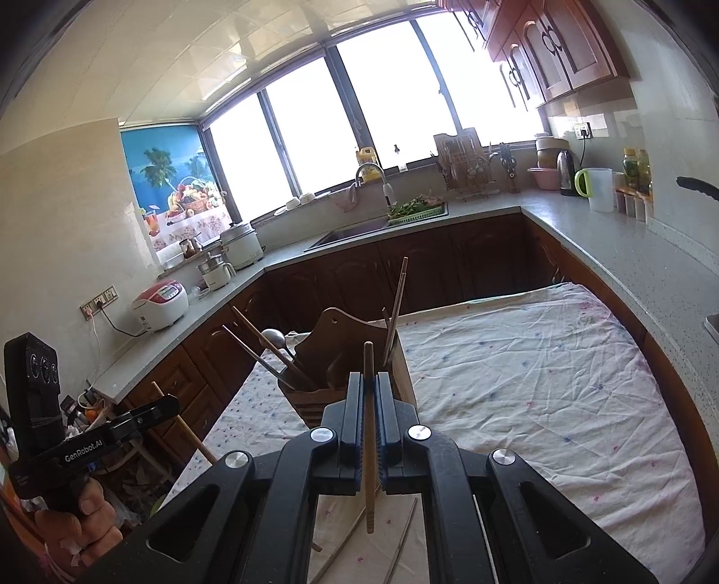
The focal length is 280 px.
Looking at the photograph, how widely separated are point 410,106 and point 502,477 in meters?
2.06

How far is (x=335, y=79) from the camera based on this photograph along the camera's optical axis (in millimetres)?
1507

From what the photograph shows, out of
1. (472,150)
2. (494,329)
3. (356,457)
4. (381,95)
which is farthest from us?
(381,95)

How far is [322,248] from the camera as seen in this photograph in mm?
1430

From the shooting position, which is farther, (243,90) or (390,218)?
(243,90)

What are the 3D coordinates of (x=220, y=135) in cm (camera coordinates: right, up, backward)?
(-130.9, 157.0, -189.8)

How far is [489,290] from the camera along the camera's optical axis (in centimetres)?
127.7

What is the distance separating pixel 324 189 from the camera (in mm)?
1973

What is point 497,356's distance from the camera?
41.5 centimetres

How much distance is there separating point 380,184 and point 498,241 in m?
0.87

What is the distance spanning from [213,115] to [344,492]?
280.7 centimetres

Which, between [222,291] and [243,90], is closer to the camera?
[222,291]

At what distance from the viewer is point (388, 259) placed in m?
1.34

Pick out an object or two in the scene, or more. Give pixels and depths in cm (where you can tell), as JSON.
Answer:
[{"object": "flowered tablecloth", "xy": [539, 382], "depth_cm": 33.3}, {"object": "grey counter", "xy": [607, 252]}, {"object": "wooden utensil holder", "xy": [333, 342], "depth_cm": 34.8}, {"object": "rice cooker", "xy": [160, 306], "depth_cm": 106.3}]

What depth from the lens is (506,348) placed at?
1.392 feet

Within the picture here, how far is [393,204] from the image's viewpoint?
5.169 feet

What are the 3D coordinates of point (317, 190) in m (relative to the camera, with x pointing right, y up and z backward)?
(-0.377, 0.928, -2.016)

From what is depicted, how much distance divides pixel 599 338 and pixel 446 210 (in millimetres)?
1107
